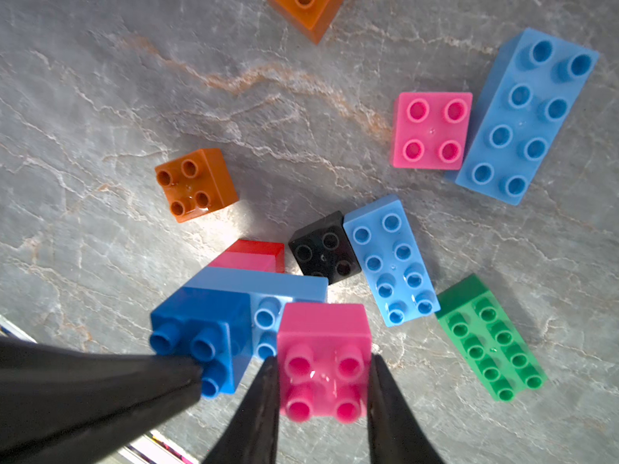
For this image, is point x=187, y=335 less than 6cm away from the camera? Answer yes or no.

no

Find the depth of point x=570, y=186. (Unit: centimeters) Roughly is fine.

I'd say 13cm.

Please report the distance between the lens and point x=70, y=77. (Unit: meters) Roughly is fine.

Roughly 0.16m.

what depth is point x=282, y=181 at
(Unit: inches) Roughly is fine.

6in from the camera.

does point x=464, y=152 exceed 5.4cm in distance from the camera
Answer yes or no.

yes

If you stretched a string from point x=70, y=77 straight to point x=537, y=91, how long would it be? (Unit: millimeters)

Approximately 249mm.

